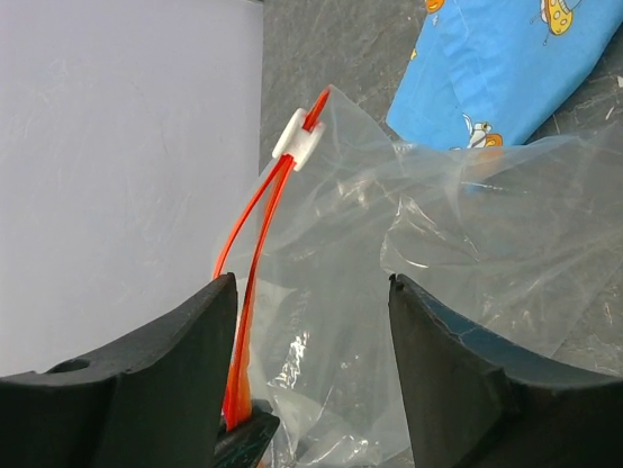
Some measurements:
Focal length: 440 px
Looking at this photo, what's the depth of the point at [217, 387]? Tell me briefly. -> It's 0.120 m away.
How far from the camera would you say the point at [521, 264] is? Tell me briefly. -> It's 0.301 m away.
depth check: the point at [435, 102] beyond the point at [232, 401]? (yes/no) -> yes
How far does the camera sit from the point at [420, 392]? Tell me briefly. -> 0.107 m.
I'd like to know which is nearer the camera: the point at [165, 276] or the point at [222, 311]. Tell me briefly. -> The point at [222, 311] is closest.
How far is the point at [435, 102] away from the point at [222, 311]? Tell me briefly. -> It comes to 0.313 m.
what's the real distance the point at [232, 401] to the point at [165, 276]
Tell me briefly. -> roughly 0.630 m
